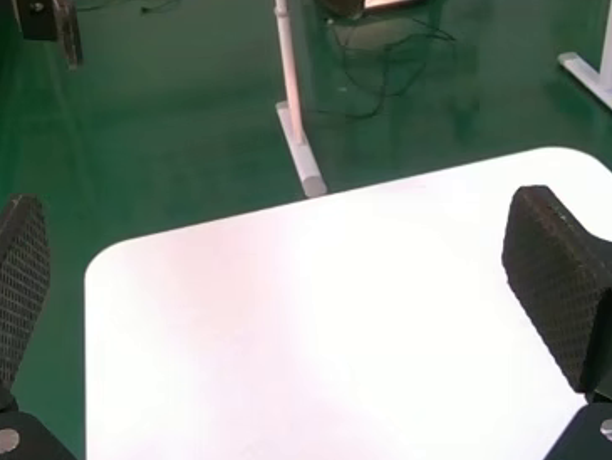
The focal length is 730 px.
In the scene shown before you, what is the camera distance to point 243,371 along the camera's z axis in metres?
0.621

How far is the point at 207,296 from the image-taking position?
0.689 metres

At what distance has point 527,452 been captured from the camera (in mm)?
574

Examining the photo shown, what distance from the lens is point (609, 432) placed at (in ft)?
0.286

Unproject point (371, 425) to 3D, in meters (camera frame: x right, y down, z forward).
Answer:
(0.049, 0.150, 0.588)

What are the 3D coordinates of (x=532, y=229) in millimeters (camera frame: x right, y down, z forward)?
(43, 0, 145)

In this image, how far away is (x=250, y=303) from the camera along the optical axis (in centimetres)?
68.6

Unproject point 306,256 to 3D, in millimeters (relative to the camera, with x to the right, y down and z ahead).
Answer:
(-2, 25, 741)

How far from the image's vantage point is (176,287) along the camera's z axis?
0.699m

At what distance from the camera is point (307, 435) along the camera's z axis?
577 mm

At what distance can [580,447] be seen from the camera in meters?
0.085

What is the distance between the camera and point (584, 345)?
0.416 ft
